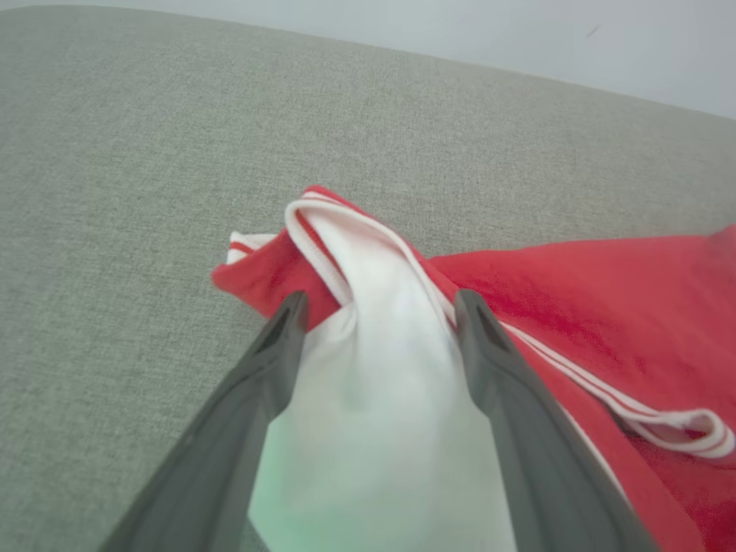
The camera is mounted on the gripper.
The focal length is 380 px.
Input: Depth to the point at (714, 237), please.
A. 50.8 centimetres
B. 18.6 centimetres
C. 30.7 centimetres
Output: B.
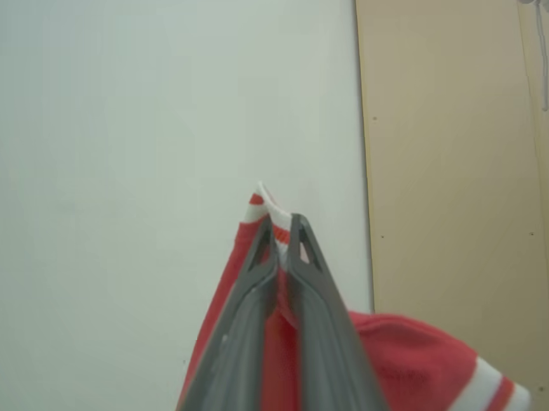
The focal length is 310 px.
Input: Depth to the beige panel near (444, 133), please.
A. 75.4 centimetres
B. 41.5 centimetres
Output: A.
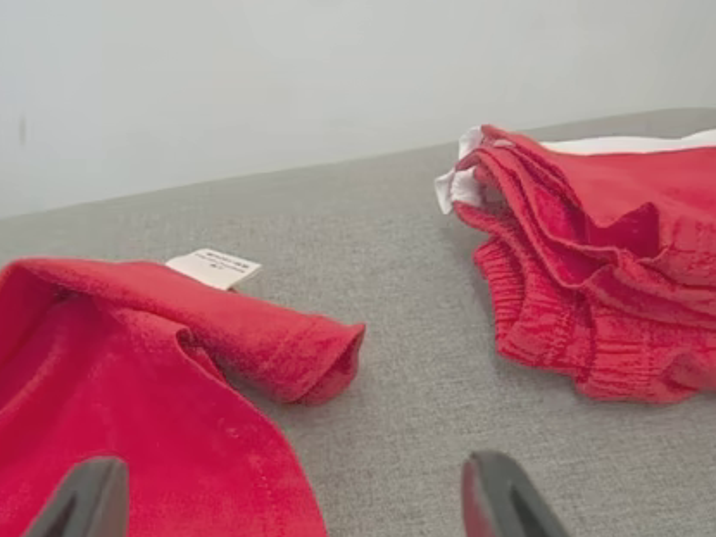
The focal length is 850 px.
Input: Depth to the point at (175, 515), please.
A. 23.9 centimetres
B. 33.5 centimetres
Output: A.
